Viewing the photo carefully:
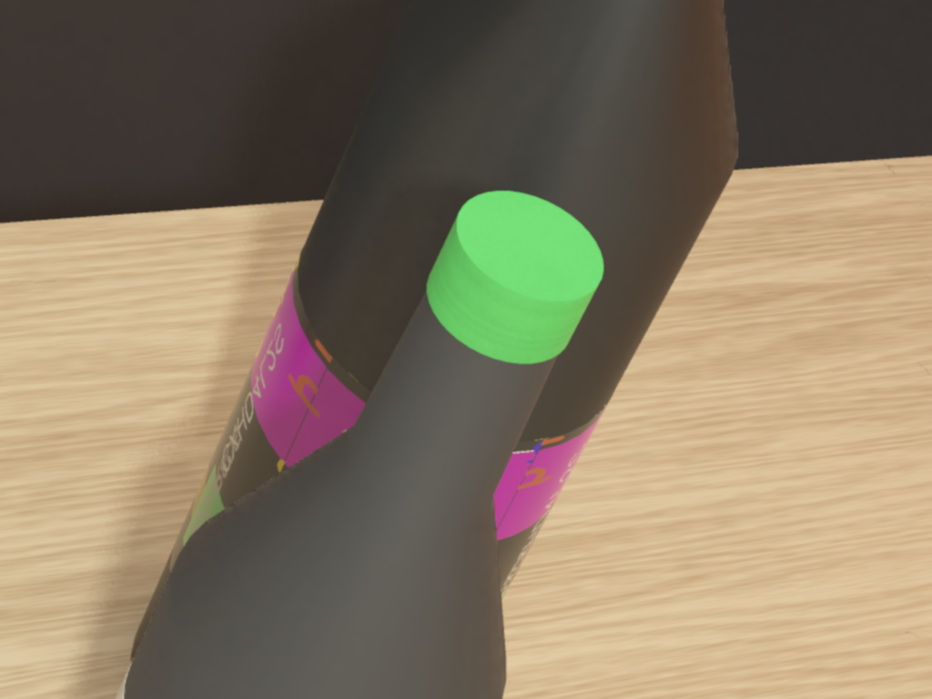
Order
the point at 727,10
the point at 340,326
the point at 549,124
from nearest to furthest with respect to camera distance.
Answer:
the point at 549,124
the point at 340,326
the point at 727,10

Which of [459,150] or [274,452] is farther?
[274,452]

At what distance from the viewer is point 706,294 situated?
3.670ft

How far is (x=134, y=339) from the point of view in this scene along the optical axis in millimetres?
1001

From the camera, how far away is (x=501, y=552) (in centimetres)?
83.0

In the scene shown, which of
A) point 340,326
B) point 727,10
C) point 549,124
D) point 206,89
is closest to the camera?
point 549,124

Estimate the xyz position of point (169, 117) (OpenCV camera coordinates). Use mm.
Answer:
(-141, -110, 1516)

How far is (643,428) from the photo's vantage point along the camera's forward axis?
105.6 cm

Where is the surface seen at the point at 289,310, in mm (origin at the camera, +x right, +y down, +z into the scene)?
(-45, -10, 808)

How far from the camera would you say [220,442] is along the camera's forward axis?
855 mm

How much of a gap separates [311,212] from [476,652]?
43.0 centimetres

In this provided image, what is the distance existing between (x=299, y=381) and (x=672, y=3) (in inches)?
5.72

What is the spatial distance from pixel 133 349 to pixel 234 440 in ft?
0.545

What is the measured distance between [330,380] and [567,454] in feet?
0.214

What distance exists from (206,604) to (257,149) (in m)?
0.914

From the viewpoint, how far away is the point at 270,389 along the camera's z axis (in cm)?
81.7

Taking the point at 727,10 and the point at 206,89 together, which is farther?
the point at 727,10

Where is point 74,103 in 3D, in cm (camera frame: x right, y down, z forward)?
(-18.2, -11.4, 147.8)

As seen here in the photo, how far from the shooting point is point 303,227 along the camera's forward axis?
1068 millimetres

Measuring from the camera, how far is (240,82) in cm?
151.9

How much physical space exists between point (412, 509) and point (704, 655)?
0.369 meters

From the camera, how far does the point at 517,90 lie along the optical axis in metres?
0.733
